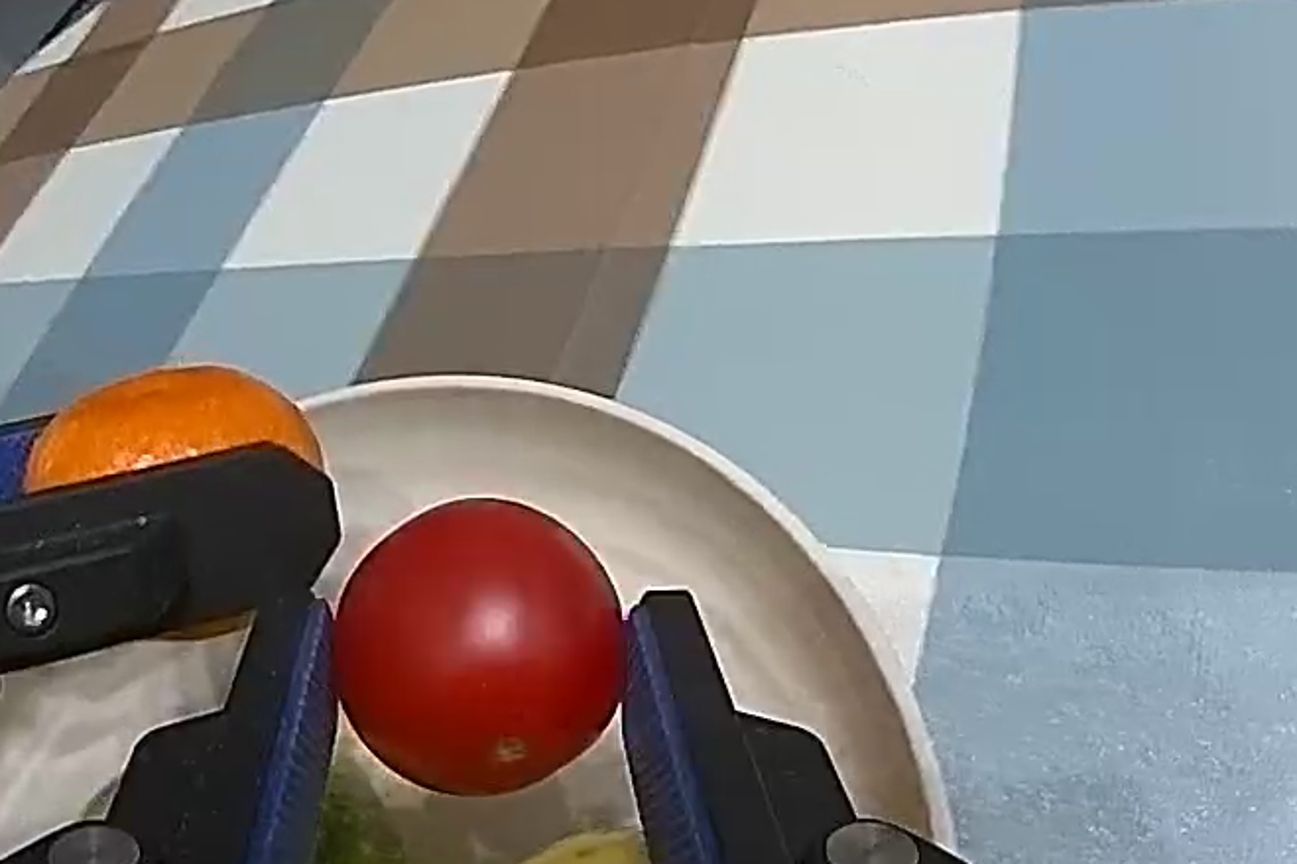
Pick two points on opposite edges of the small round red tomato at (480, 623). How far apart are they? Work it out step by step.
True size ≈ 3.1 cm
Edges: (480, 498), (480, 796)
Apparent size = 796 − 498 = 298 px
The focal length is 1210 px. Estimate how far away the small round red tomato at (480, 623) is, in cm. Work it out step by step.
Distance = focal length × true size ÷ apparent size = 1210 × 3.1 ÷ 298 = 12.6 cm
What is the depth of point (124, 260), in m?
0.347
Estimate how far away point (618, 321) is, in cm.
23.3
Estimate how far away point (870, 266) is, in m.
0.210
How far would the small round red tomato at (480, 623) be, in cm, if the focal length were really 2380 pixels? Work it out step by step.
Distance = focal length × true size ÷ apparent size = 2380 × 3.1 ÷ 298 = 24.8 cm
